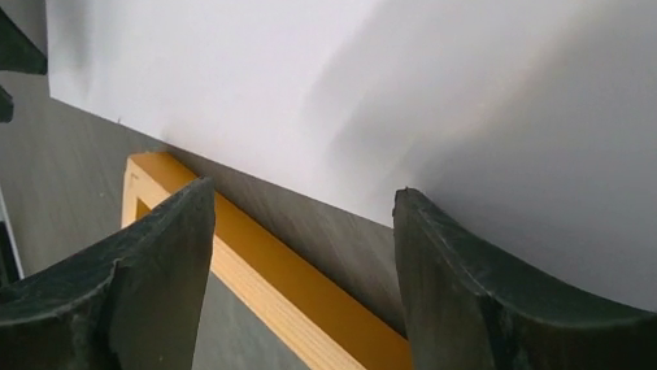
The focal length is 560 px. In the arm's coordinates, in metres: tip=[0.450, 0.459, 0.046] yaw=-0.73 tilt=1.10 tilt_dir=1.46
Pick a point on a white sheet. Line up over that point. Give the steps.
White sheet: pixel (447, 5)
Going straight down, the gripper lands at: (364, 184)
Offset right in the image: about 0.030 m
Offset up in the image: about 0.049 m
Image right, in the arm's axes = (cos(yaw), sin(yaw)) = (cos(-0.73), sin(-0.73)) = (0.745, -0.667)
Image up, in the arm's axes = (-sin(yaw), cos(yaw)) = (0.667, 0.745)
Move = offset right * image right + offset up * image up = 0.030 * (0.745, -0.667) + 0.049 * (0.667, 0.745) = (0.055, 0.016) m
New position = tip + move = (0.450, 0.459) + (0.055, 0.016) = (0.505, 0.475) m
Length of the move = sqrt(0.055^2 + 0.016^2) = 0.057 m
Lined up to begin with (within 0.02 m)? 0.057 >= 0.02, so no
